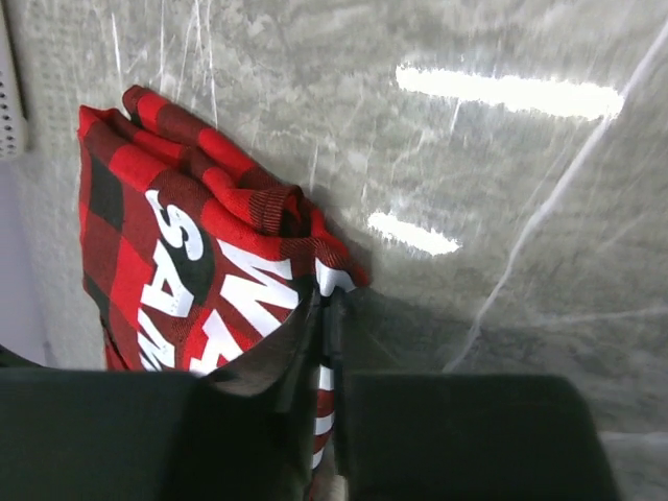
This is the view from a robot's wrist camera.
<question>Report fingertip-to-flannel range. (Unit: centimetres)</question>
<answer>5.8</answer>
